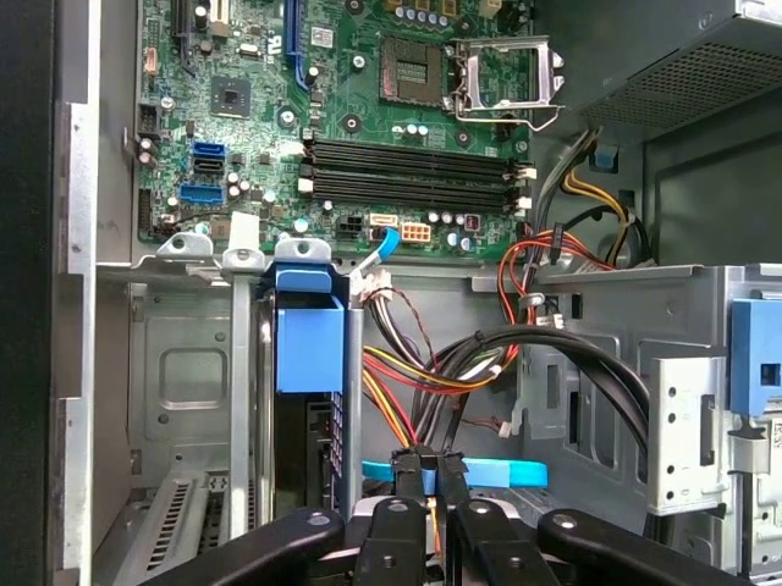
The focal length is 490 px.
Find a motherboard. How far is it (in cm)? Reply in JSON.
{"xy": [302, 115], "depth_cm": 29.2}
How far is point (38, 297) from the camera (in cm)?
11.8
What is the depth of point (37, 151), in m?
0.117
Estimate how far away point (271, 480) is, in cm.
15.4
